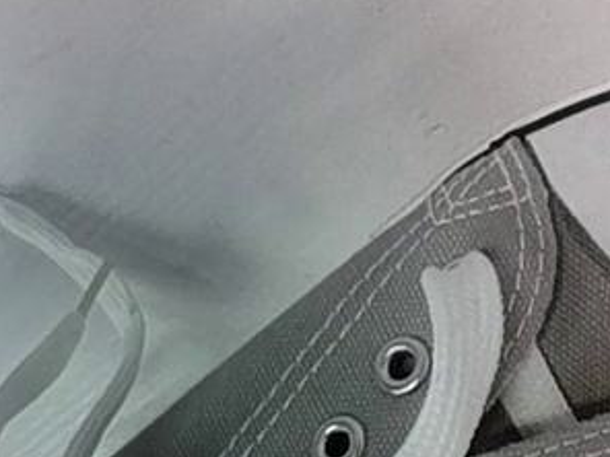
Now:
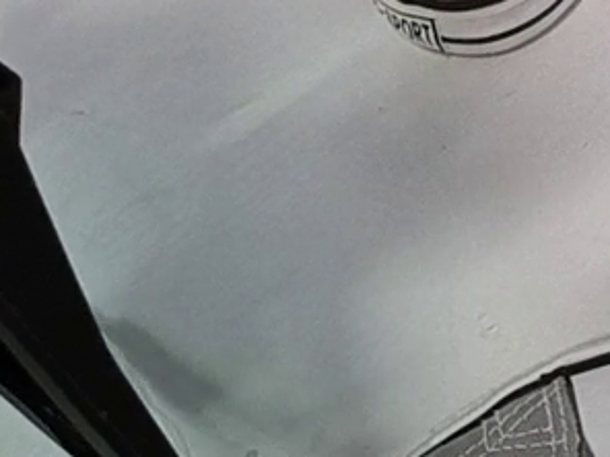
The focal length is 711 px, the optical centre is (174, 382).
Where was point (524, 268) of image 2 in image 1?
[460, 63]
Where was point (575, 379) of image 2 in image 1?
[532, 137]
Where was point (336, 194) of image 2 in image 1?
[241, 19]
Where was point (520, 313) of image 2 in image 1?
[462, 110]
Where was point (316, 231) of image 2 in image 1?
[222, 58]
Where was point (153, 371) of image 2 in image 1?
[56, 234]
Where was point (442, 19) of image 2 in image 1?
out of view
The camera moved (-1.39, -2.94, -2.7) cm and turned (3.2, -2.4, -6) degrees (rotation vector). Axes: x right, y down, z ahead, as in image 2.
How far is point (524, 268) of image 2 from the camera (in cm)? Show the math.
Same point in image 1: (460, 63)
Lens distortion: too large to triangulate
Depth ≈ 17.9 cm
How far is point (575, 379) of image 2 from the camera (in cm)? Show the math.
Same point in image 1: (532, 137)
Lens distortion: too large to triangulate
Depth ≈ 13.1 cm
